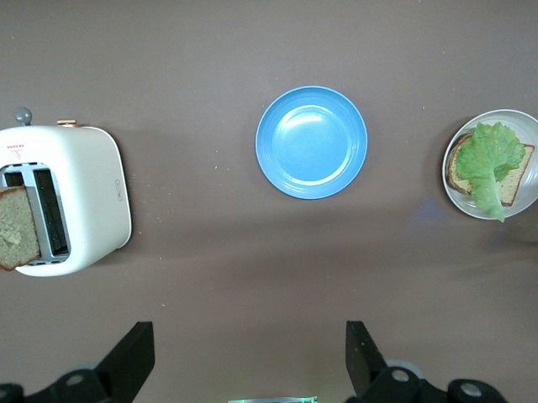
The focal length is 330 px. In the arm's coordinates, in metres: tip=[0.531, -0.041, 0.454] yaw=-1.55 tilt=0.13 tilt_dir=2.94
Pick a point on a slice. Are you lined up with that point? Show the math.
Slice: at (19, 245)
Going straight down, the gripper lands at: (273, 185)
Offset right in the picture ~ -0.346 m
Offset up in the picture ~ -0.047 m
Picture right, in the arm's axes = (cos(yaw), sin(yaw)) = (cos(-1.55), sin(-1.55)) = (0.021, -1.000)
Picture up, in the arm's axes = (-sin(yaw), cos(yaw)) = (1.000, 0.021)
Move = offset right * picture right + offset up * picture up = -0.346 * (0.021, -1.000) + (-0.047) * (1.000, 0.021) = (-0.054, 0.345) m
Target = tip + move = (0.531, -0.041) + (-0.054, 0.345) = (0.477, 0.304) m
Distance to move = sqrt((-0.054)**2 + 0.345**2) = 0.349 m
Lined up (within 0.02 m)? 0.349 >= 0.02, so no
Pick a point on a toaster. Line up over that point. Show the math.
Toaster: at (65, 163)
Going straight down, the gripper lands at: (273, 185)
Offset right in the picture ~ -0.287 m
Offset up in the picture ~ 0.062 m
Picture right, in the arm's axes = (cos(yaw), sin(yaw)) = (cos(-1.55), sin(-1.55)) = (0.021, -1.000)
Picture up, in the arm's axes = (-sin(yaw), cos(yaw)) = (1.000, 0.021)
Move = offset right * picture right + offset up * picture up = -0.287 * (0.021, -1.000) + 0.062 * (1.000, 0.021) = (0.056, 0.288) m
Target = tip + move = (0.531, -0.041) + (0.056, 0.288) = (0.587, 0.247) m
Distance to move = sqrt(0.056**2 + 0.288**2) = 0.293 m
Lined up before the move (within 0.02 m)? 0.293 >= 0.02, so no
